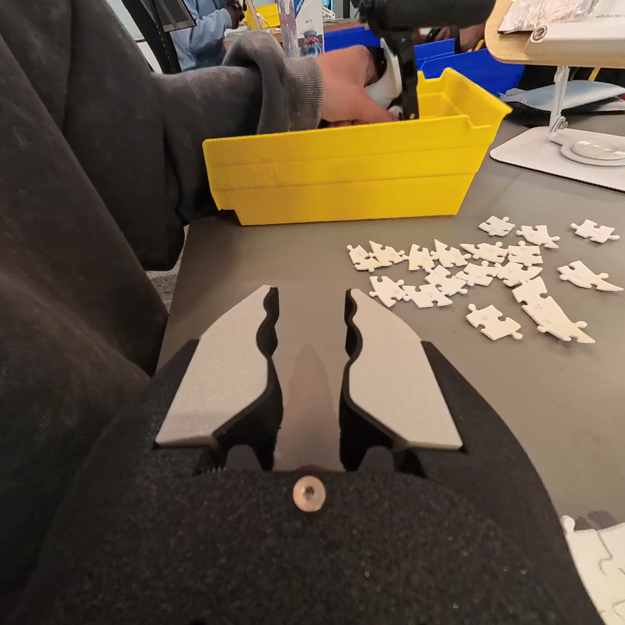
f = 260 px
### Who's closer to the camera, pixel x=45, y=138 or pixel x=534, y=152?
It looks like pixel x=45, y=138 is nearer.

### Is pixel x=353, y=451 nearer the camera than pixel x=126, y=420, or is it the reverse?
Closer: pixel x=126, y=420

### So how far away from us is pixel x=481, y=264 in this picture? A rough figure will do.
Estimated at 0.25 m.

### How far off is pixel x=431, y=471 from pixel x=126, y=420? A rough figure will do.
The distance is about 0.07 m.

### Given pixel x=431, y=471 and pixel x=292, y=420, return the one farther from the camera.
Pixel x=292, y=420 sits farther back.

